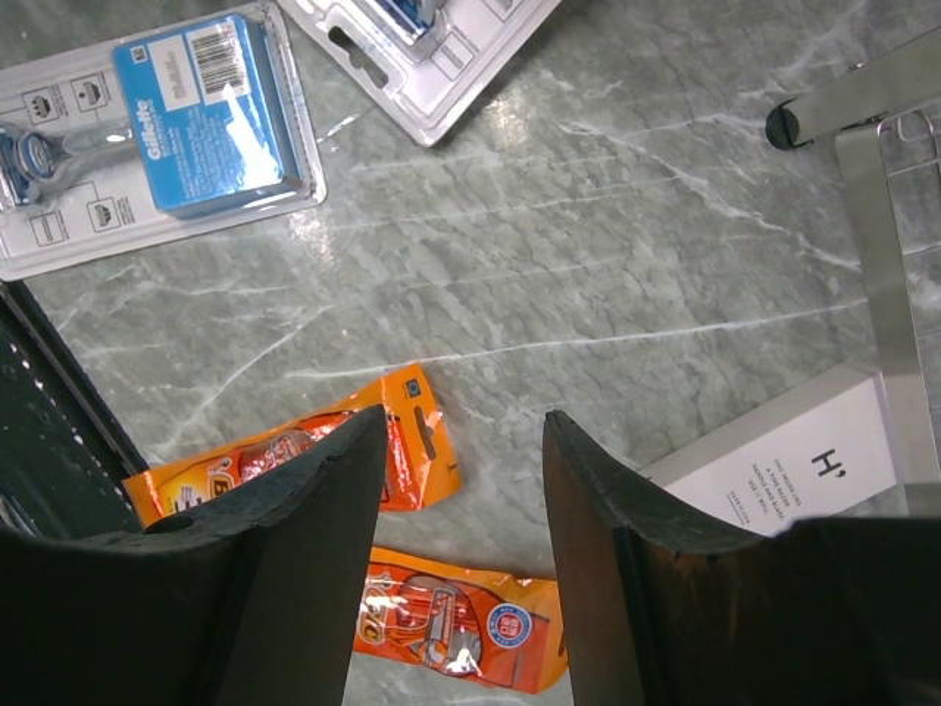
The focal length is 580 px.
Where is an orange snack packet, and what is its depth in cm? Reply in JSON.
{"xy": [485, 628], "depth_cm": 32.3}
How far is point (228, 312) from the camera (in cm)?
32.1
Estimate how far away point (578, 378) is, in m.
0.318
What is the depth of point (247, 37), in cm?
27.4
